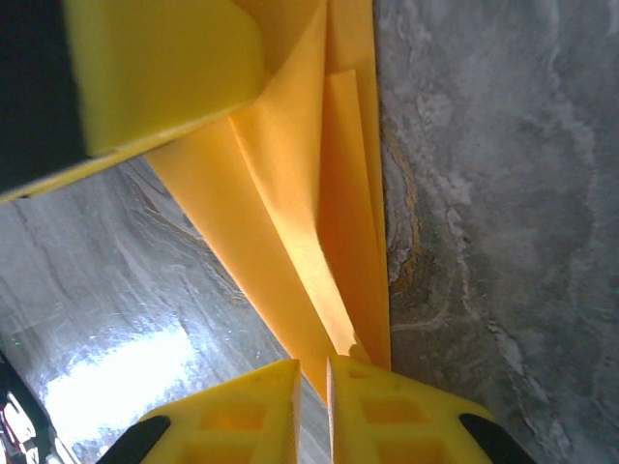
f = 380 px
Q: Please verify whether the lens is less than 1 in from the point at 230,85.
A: no
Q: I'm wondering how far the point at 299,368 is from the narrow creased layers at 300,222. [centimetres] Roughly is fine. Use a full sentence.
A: The vector from the narrow creased layers at 300,222 to the point at 299,368 has a length of 3 cm.
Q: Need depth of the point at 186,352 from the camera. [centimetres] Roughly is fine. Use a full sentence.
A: The camera is separated from the point at 186,352 by 15 cm.
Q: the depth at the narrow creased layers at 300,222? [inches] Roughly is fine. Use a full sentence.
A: From the viewpoint of this photo, the narrow creased layers at 300,222 is 3 in away.
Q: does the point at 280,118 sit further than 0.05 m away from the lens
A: yes
